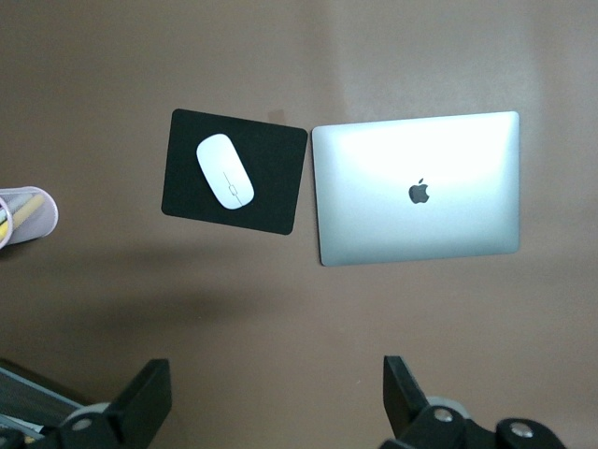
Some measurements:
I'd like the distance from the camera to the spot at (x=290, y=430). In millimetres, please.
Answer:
Approximately 603 mm.
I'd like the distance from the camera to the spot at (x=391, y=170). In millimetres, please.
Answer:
Approximately 536 mm.
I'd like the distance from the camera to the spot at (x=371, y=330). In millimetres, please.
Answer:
Approximately 576 mm.
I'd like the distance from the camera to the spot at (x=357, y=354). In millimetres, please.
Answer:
Approximately 582 mm.
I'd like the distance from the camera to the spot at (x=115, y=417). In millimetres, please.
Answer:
Approximately 113 mm.
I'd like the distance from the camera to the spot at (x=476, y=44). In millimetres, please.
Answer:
Approximately 515 mm.
